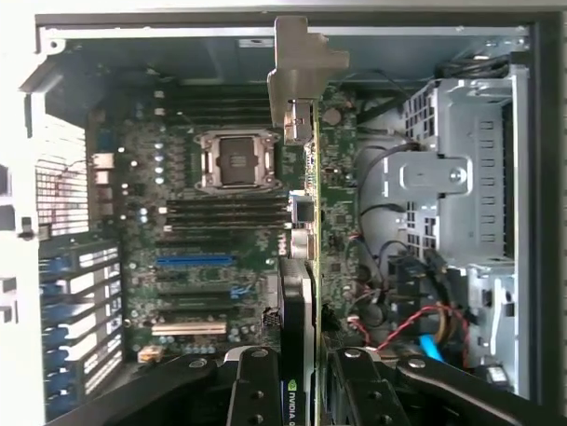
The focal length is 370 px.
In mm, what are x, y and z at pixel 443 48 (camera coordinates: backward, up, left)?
(-334, 150, -147)

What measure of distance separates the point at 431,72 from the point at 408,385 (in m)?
0.40

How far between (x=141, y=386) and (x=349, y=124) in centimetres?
40.3

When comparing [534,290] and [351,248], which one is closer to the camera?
[534,290]

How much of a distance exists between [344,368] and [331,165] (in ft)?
1.19

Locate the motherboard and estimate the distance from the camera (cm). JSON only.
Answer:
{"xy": [172, 295], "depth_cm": 44.0}

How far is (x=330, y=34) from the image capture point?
29.4 cm

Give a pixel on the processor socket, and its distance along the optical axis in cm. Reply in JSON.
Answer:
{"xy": [236, 160], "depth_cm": 43.7}

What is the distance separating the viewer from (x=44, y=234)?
0.986 ft

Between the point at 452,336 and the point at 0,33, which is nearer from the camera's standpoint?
the point at 0,33

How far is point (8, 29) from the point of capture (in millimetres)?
284

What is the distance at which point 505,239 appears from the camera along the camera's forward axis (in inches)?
14.63

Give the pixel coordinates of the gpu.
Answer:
(305, 221)

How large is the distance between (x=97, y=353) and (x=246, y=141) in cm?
28.1

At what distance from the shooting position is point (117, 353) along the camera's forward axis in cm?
41.9

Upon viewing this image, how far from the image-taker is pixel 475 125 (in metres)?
0.37

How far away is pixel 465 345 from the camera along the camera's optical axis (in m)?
0.37

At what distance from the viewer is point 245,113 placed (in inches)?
17.20

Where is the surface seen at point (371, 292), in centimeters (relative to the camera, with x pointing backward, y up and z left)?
(-43.6, -9.4, -10.4)

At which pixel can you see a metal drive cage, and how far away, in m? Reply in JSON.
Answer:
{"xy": [461, 193], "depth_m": 0.369}

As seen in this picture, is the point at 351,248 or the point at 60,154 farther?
the point at 351,248
